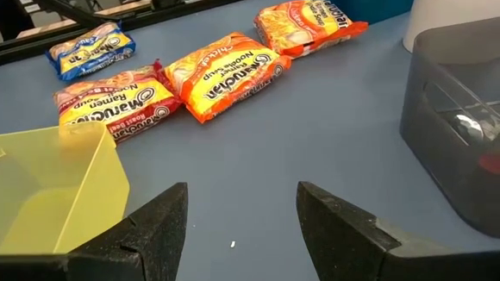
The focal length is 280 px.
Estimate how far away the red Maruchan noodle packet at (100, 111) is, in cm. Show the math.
Actual size ~ 11.8 cm
Opposite edges: (59, 123), (172, 92)
Apparent size = sqrt((172 - 59)**2 + (123 - 92)**2) = 117 px
Depth = focal length * actual size / apparent size = 280 * 11.8 / 117 = 28.2 cm
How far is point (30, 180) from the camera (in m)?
0.263
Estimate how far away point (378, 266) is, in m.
0.061
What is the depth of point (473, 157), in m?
0.164
